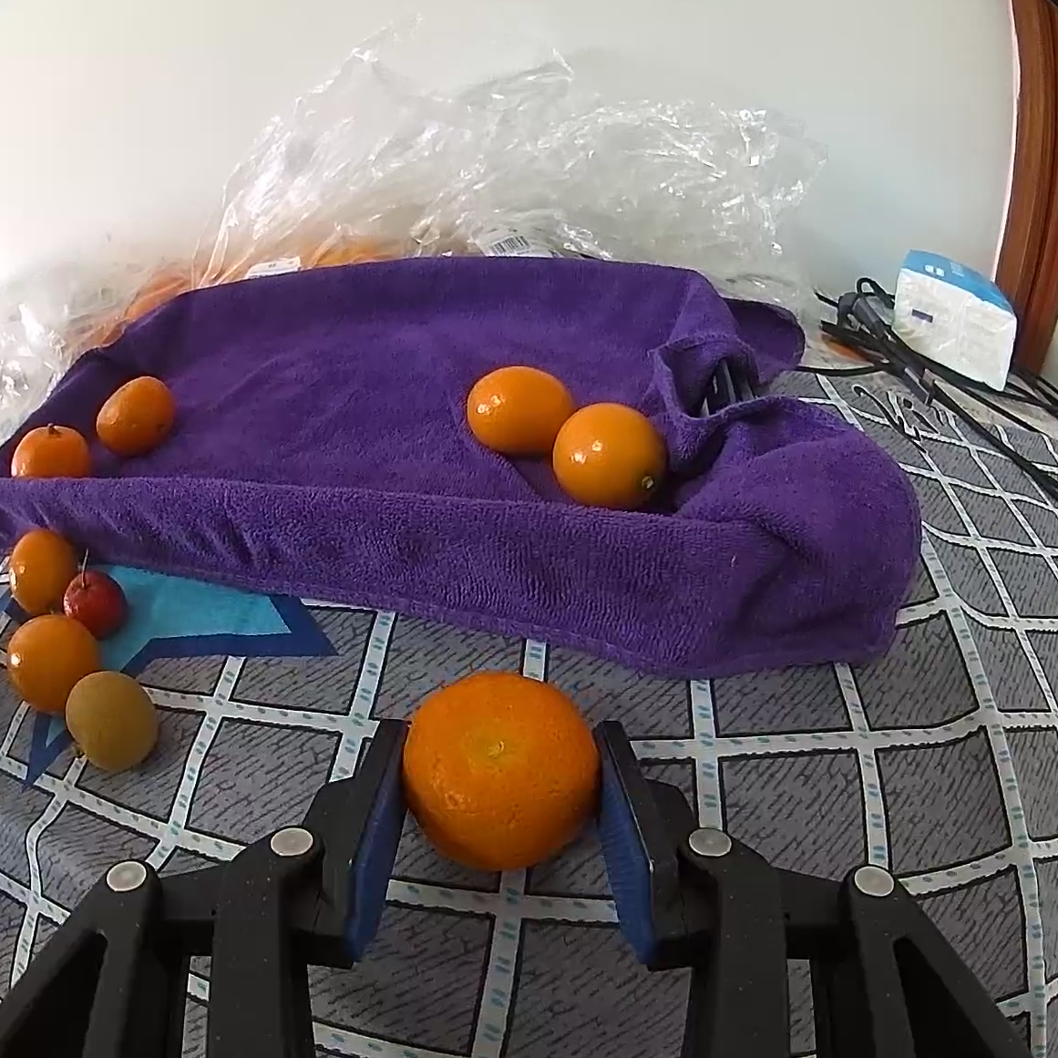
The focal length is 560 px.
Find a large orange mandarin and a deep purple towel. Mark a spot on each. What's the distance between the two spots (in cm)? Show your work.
Large orange mandarin: pixel (501, 768), depth ≈ 9.6 cm
Deep purple towel: pixel (319, 464), depth ≈ 20.0 cm
Gap in the image plane ≈ 10.5 cm
Depth gap = 20.0 - 9.6 = 10.4 cm
Distance = √(gap in the image plane² + depth gap²) = √(10.5² + 10.4²) = 14.8 cm
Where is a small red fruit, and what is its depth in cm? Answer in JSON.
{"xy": [97, 603], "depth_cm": 14.9}
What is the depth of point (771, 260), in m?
0.295
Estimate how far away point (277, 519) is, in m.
0.141
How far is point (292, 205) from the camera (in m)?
0.326
